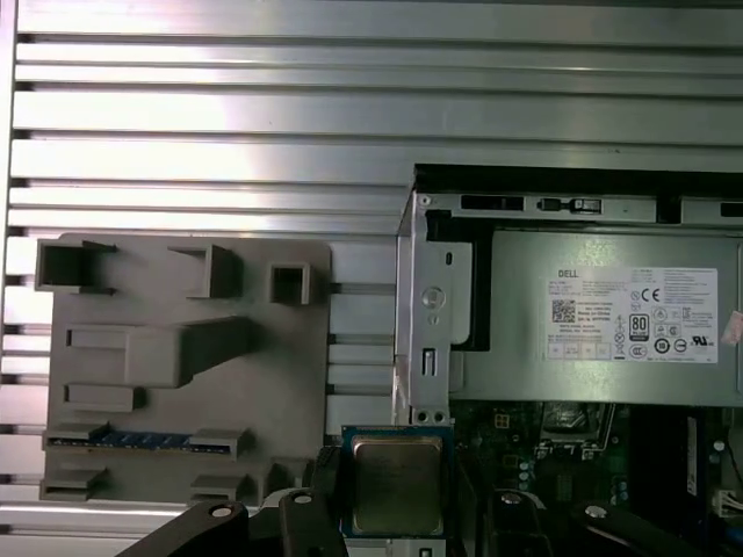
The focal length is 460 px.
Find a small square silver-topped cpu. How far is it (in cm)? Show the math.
Location: (398, 493)
Edge pixels: (398, 436), (398, 534)
Apparent size = 534 - 436 = 98 px
Actual size ≈ 3.0 cm
Depth = focal length × actual size / apparent size = 460 × 3.0 / 98 = 14.1 cm
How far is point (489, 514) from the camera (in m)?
0.104
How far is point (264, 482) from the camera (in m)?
0.318
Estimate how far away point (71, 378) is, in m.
0.358
